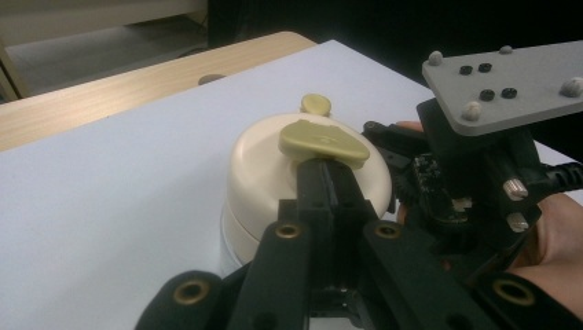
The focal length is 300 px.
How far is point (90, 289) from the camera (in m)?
0.188
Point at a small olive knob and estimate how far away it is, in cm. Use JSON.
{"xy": [316, 103], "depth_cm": 18.1}
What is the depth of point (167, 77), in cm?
40.5
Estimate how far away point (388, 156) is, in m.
0.176
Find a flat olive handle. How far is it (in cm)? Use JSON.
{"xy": [323, 138], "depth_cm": 10.7}
